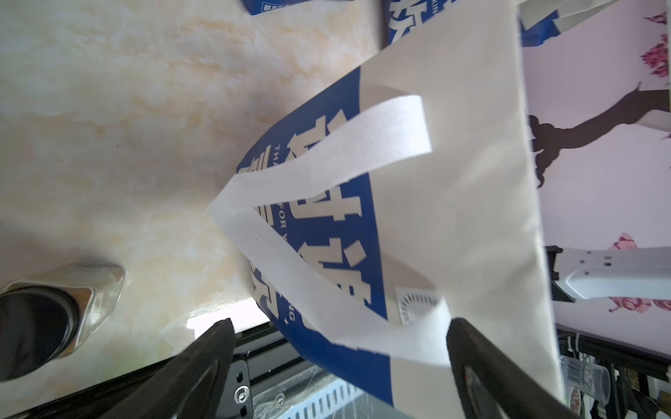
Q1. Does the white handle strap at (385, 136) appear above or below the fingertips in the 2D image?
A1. above

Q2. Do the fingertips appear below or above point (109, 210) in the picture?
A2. below

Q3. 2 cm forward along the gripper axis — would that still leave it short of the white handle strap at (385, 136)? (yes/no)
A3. yes

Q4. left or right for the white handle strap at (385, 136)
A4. right

